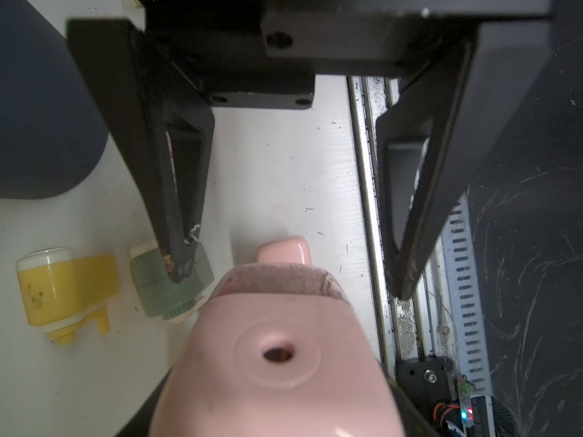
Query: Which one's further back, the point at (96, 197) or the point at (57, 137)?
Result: the point at (96, 197)
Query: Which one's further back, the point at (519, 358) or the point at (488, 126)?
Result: the point at (519, 358)
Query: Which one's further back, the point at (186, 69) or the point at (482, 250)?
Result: the point at (482, 250)
